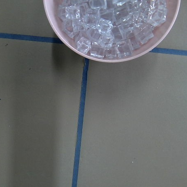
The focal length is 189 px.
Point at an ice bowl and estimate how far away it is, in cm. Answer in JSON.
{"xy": [112, 24], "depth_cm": 31.1}
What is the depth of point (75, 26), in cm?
31.9
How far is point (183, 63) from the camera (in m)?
0.375
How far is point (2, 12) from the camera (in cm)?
37.0
